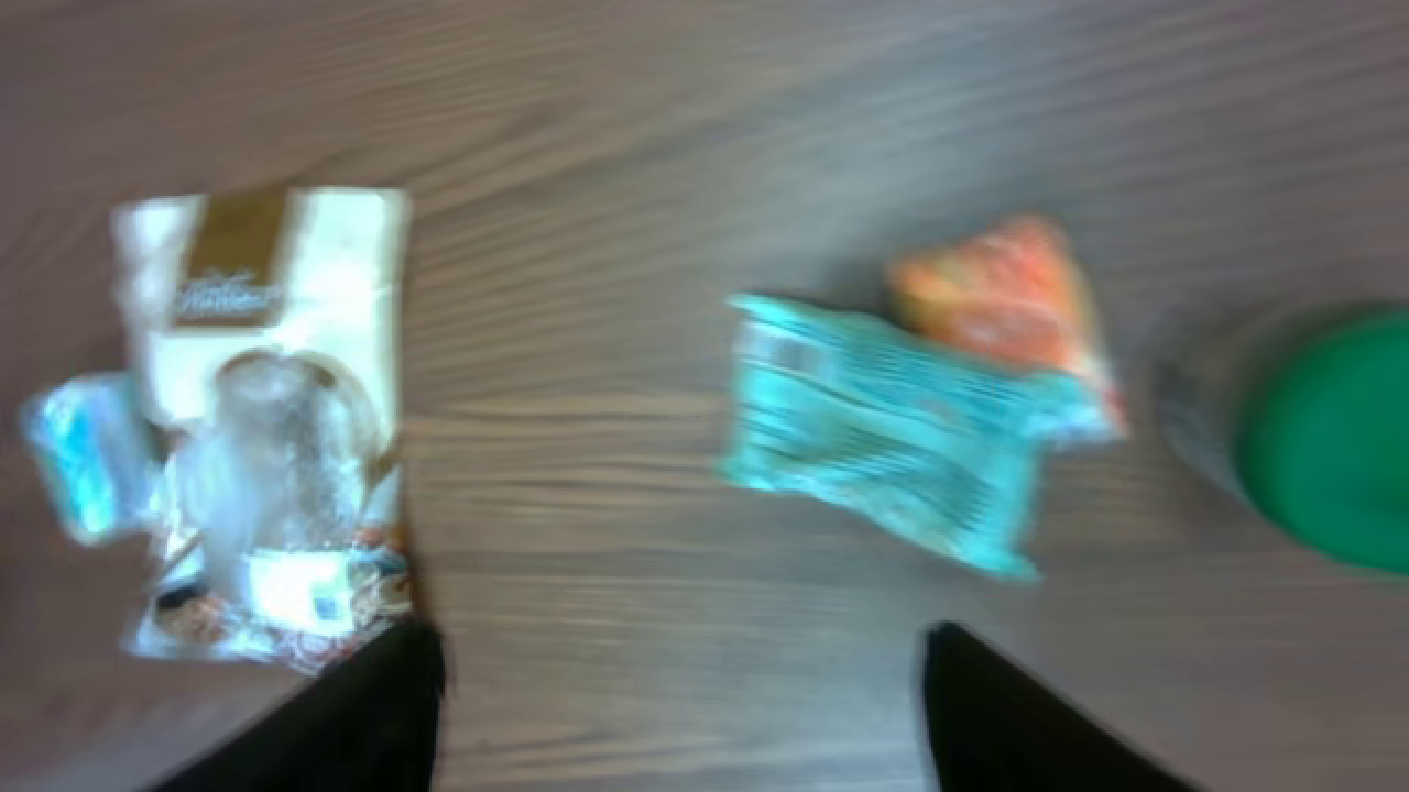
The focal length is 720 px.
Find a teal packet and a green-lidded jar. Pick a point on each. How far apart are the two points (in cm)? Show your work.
Teal packet: at (888, 427), depth ≈ 25.0 cm
Green-lidded jar: at (1280, 394), depth ≈ 17.6 cm
Gap across the image ≈ 8.0 cm
Depth gap = 25.0 - 17.6 = 7.4 cm
Straight-line distance = sqrt(gap across the image^2 + depth gap^2) = sqrt(8.0^2 + 7.4^2) = 10.9 cm
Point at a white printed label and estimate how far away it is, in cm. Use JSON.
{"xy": [300, 592], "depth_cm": 32.7}
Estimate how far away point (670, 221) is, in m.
0.29
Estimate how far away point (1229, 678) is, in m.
0.27
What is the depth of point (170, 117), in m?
0.34
